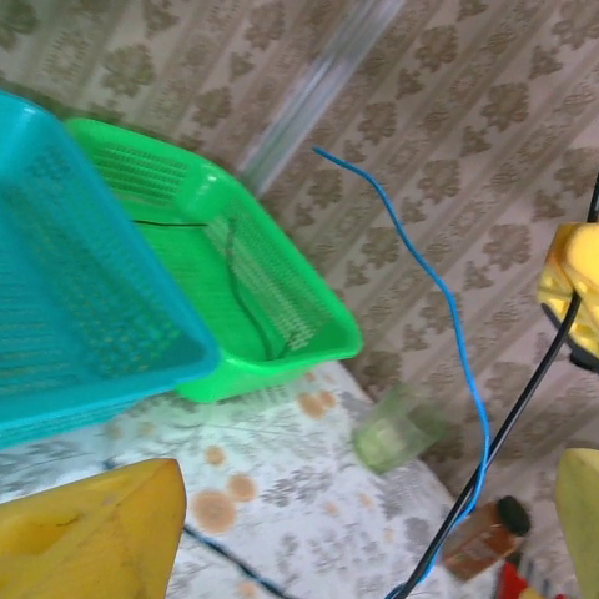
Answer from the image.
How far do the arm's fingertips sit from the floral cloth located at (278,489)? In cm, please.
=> The floral cloth located at (278,489) is 41.4 cm away.
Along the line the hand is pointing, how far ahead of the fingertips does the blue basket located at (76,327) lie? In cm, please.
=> About 30.5 cm, forward only.
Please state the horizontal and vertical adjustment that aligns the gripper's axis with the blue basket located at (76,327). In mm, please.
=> To center the blue basket located at (76,327) on the tool axis, the gripper moves 254 mm to the left and 137 mm down.
